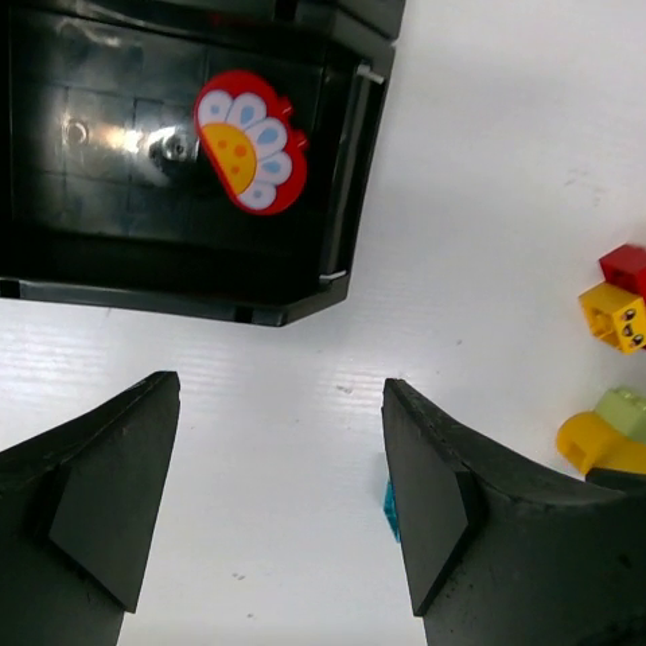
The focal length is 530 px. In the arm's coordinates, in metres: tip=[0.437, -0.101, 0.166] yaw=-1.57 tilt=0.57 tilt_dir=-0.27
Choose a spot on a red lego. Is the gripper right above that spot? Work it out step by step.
Red lego: pixel (638, 269)
Where the gripper would land: (255, 310)
Error right in the image ≈ 0.219 m
Error up in the image ≈ 0.000 m
Image right, in the arm's axes = (cos(yaw), sin(yaw)) = (cos(-1.57), sin(-1.57)) = (0.001, -1.000)
Image up, in the arm's axes = (-sin(yaw), cos(yaw)) = (1.000, 0.001)
Move = error right × image right + error up × image up = 0.219 × (0.001, -1.000) + 0.000 × (1.000, 0.001) = (0.000, -0.219) m
Goal = tip + move = (0.437, -0.101) + (0.000, -0.219) = (0.437, -0.320) m
Distance to move = √(0.000² + (-0.219)²) = 0.219 m
Lined up (within 0.02 m)? 0.219 ≥ 0.02, so no
